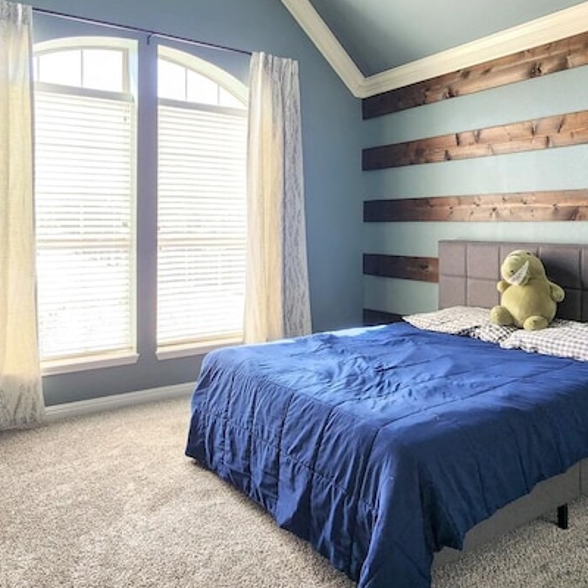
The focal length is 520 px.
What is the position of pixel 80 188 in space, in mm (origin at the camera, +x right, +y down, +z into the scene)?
(-1479, -729, 3455)

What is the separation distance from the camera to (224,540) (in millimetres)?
2268

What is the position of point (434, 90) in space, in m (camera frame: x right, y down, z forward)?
(1.14, -1.66, 4.17)

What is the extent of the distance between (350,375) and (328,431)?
0.48 m

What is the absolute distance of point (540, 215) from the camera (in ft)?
11.9

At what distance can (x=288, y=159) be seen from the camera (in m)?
4.24

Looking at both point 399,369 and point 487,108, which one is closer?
point 399,369

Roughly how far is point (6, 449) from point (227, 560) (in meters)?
1.66

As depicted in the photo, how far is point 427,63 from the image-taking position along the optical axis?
4130mm

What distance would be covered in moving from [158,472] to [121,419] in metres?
0.84

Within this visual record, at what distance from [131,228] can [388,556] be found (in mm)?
2764

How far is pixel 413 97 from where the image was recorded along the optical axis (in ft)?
14.3

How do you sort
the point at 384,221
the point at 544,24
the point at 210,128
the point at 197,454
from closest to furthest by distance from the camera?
1. the point at 197,454
2. the point at 544,24
3. the point at 210,128
4. the point at 384,221

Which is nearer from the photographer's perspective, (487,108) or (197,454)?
(197,454)

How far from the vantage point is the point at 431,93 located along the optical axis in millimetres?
4196

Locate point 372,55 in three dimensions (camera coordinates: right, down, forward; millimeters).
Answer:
(686, -2089, 4395)

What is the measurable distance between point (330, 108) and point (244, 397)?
3.08 meters

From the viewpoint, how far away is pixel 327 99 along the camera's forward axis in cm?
460

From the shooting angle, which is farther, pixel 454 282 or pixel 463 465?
pixel 454 282

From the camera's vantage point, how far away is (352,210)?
16.1ft

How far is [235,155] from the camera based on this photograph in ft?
13.6

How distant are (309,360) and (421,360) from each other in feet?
1.86

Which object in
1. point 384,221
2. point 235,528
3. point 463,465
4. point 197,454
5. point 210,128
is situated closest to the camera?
point 463,465
